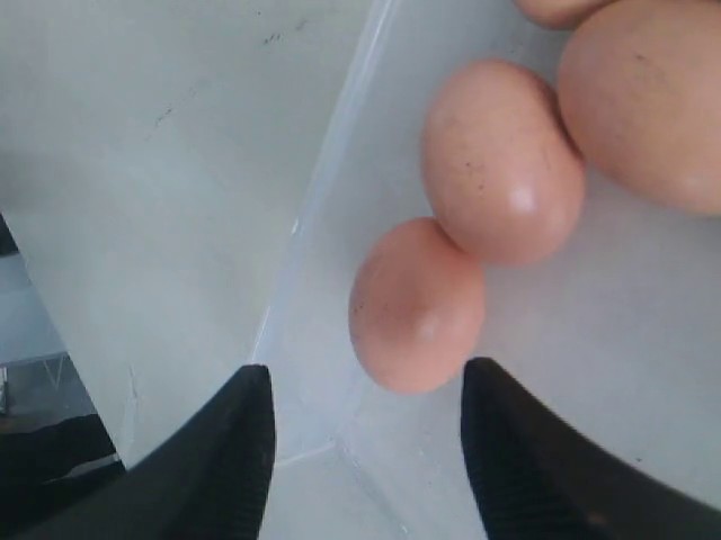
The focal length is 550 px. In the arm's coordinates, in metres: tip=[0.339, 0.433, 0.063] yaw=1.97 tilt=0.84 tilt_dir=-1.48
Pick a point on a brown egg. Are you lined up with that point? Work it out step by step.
Brown egg: pixel (504, 179)
Spot straight below the gripper: (548, 335)
Error right in the picture ~ 0.005 m (measured parallel to the ground, though from here the point appears left of the landing spot)
Error up in the picture ~ 0.049 m
Picture right, in the arm's axes = (cos(yaw), sin(yaw)) = (cos(1.97), sin(1.97)) = (-0.389, 0.921)
Picture up, in the arm's axes = (-sin(yaw), cos(yaw)) = (-0.921, -0.389)
Move = error right * picture right + error up * picture up = 0.005 * (-0.389, 0.921) + 0.049 * (-0.921, -0.389) = (-0.047, -0.014) m
New position = tip + move = (0.339, 0.433) + (-0.047, -0.014) = (0.292, 0.419) m
Distance to move = sqrt((-0.047)**2 + (-0.014)**2) = 0.049 m
Lined up (within 0.02 m)? 0.049 >= 0.02, so no
